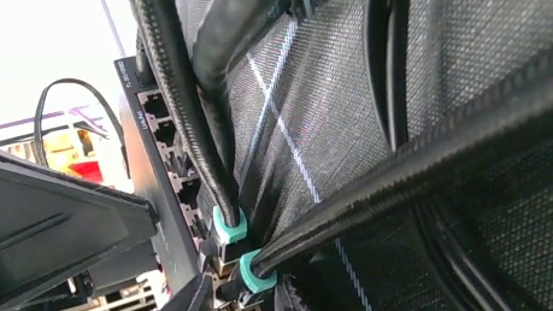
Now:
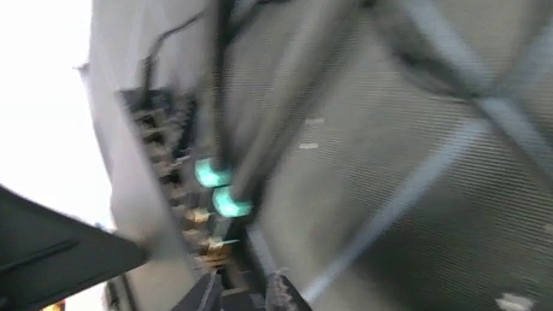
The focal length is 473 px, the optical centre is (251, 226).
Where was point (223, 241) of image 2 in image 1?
moved
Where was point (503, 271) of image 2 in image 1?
moved
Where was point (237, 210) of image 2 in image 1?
moved
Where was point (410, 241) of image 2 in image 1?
moved
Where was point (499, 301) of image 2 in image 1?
moved
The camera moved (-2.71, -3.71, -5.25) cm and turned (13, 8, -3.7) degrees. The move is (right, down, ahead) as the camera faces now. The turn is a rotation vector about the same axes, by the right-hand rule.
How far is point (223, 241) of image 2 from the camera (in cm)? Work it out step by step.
Match in image 1: it moved, so can't triangulate
Depth ≈ 19.7 cm
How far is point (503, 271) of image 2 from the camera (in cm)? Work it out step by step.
Match in image 1: it moved, so can't triangulate
Depth ≈ 9.9 cm
